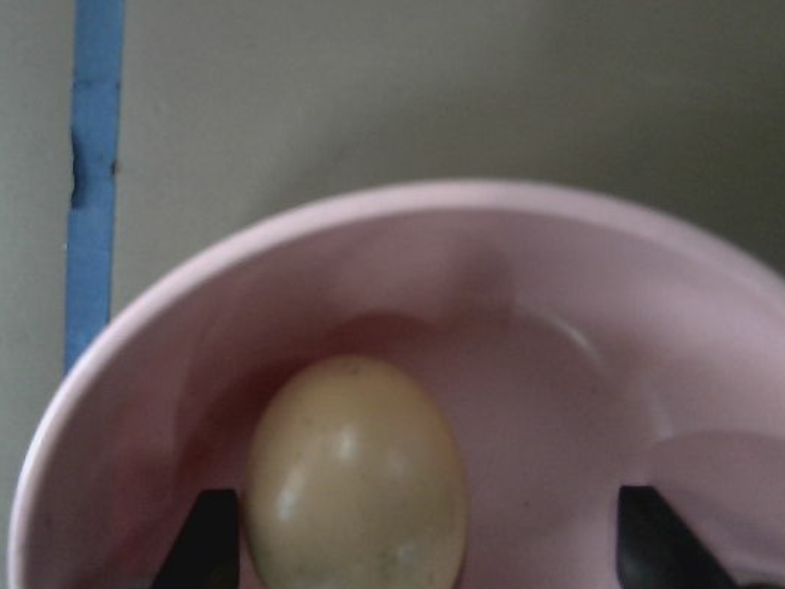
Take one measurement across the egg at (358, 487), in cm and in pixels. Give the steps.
Real span ≈ 4.2 cm
Edges: (246, 487), (466, 487)
Span in pixels = 466 - 246 = 220 px
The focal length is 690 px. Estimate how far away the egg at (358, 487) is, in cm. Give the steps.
Distance = focal length * real span / span in pixels = 690 * 4.2 / 220 = 13.2 cm
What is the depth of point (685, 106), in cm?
13.3
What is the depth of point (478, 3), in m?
0.131
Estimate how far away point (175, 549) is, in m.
0.123
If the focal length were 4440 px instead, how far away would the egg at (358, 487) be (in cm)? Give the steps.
Distance = focal length * real span / span in pixels = 4440 * 4.2 / 220 = 84.8 cm
